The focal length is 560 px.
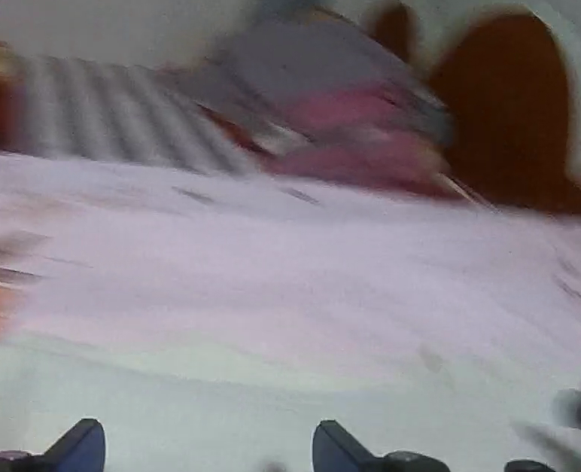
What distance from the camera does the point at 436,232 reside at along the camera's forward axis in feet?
1.59

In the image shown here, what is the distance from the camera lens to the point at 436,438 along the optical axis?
251mm

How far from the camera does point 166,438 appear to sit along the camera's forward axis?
192 mm

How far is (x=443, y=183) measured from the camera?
1472 millimetres

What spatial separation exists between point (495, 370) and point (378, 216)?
0.18m

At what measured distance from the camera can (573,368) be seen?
37.6 centimetres

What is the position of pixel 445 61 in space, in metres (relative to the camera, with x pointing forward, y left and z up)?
(1.648, -0.493, 0.548)

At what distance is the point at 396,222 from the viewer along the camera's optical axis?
18.46 inches

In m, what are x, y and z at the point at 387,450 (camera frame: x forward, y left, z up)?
(0.233, -0.045, -0.093)

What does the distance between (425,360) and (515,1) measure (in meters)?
1.50

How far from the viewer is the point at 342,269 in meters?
0.36

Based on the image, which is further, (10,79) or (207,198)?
(10,79)

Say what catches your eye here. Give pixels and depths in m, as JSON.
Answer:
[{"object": "pink floral bed sheet", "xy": [150, 255], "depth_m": 0.295}, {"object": "small pale white-green garment", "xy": [226, 412], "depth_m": 0.216}]

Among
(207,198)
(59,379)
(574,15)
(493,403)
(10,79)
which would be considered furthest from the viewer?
(574,15)

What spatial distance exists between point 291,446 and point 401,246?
0.24 metres

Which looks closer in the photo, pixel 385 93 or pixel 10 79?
pixel 10 79

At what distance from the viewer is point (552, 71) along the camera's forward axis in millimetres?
1340

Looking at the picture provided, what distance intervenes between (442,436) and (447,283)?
169 millimetres
